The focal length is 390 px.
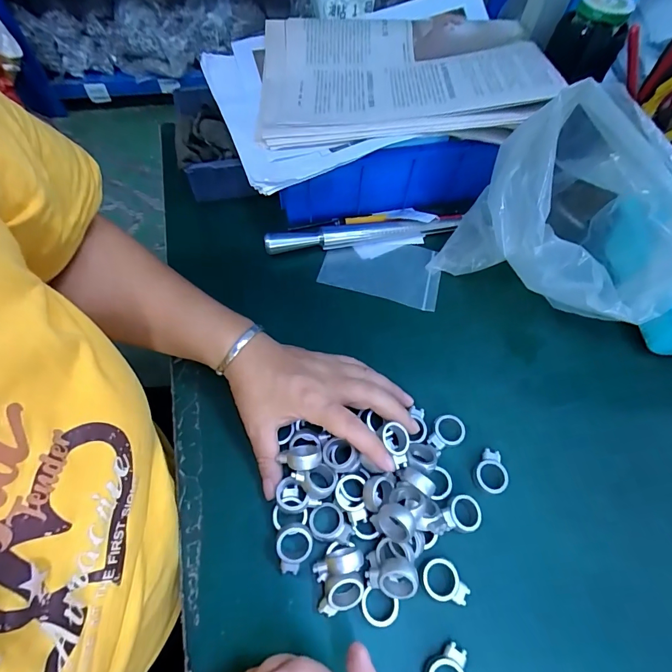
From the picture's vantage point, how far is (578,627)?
27.5cm

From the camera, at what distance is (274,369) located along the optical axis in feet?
0.984

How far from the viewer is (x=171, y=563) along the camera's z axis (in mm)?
276

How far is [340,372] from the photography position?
0.322m

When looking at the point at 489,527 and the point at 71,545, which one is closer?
the point at 71,545

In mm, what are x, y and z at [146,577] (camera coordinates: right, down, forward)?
(-120, 153, 244)

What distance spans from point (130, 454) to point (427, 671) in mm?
235

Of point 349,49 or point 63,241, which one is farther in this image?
point 349,49

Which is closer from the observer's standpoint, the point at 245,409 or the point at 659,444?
the point at 245,409

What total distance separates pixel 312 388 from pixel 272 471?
7.0cm

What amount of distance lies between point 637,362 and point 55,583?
1.551 feet

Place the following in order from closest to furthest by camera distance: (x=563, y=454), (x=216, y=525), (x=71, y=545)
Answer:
(x=71, y=545), (x=216, y=525), (x=563, y=454)

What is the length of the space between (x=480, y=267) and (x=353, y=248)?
0.135m

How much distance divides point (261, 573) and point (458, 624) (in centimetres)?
14.1

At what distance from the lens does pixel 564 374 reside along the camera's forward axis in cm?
36.9

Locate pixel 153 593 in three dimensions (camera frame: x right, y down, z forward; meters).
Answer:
(-0.121, 0.172, 0.257)

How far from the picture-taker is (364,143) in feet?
1.161

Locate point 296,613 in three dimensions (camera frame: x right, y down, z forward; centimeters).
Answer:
(-2.8, 19.3, 26.9)

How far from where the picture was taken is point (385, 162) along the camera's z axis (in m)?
0.382

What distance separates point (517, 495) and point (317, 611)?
0.577ft

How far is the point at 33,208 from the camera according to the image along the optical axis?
205mm

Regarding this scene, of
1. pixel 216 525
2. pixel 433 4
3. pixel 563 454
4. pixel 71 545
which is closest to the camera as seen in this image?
pixel 71 545

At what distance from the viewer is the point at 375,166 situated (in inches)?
15.09
